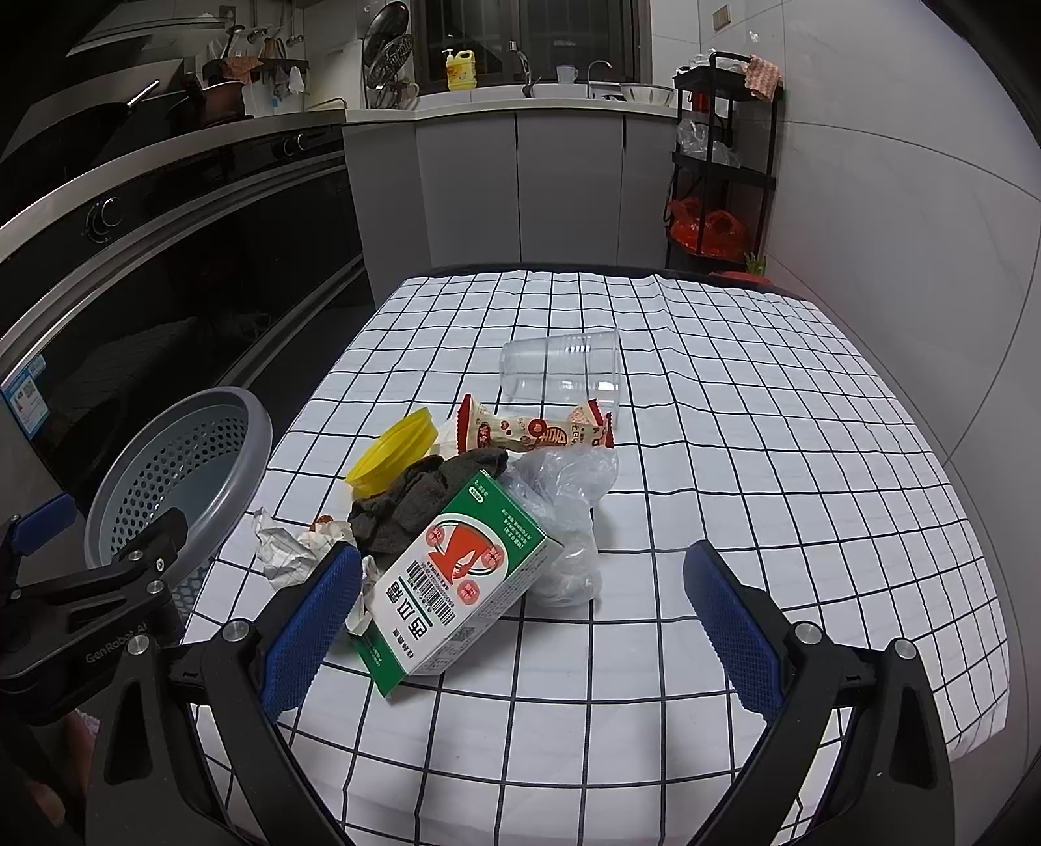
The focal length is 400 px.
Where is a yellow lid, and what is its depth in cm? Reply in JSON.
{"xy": [406, 442], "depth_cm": 24.8}
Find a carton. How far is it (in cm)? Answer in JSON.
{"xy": [482, 550], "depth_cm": 17.5}
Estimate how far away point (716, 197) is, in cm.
104.5
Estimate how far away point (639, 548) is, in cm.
23.8
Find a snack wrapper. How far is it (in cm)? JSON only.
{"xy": [479, 427], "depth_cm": 25.0}
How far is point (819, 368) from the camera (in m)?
0.38
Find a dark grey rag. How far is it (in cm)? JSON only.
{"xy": [388, 521], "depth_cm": 22.0}
